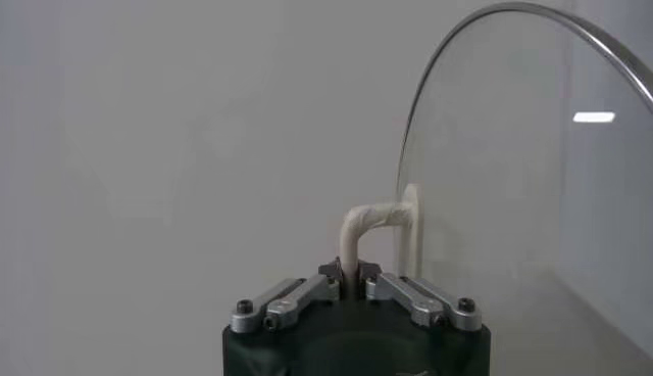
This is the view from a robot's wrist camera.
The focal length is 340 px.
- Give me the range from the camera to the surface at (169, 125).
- The surface at (169, 125) appears at a camera distance of 57.4 cm.
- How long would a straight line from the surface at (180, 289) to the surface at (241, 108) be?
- The surface at (241, 108) lies at a distance from the surface at (180, 289) of about 35.4 cm.
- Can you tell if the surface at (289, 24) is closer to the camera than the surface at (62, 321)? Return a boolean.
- true
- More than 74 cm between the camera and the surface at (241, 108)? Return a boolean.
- false
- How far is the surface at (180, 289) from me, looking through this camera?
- The surface at (180, 289) has a depth from the camera of 62.6 cm.
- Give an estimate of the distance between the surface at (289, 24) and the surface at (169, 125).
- The surface at (289, 24) and the surface at (169, 125) are 26.3 cm apart.
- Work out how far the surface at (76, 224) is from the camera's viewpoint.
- The image puts the surface at (76, 224) at a depth of 61.0 cm.
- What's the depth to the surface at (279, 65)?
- The surface at (279, 65) lies at roughly 54.9 cm from the camera.
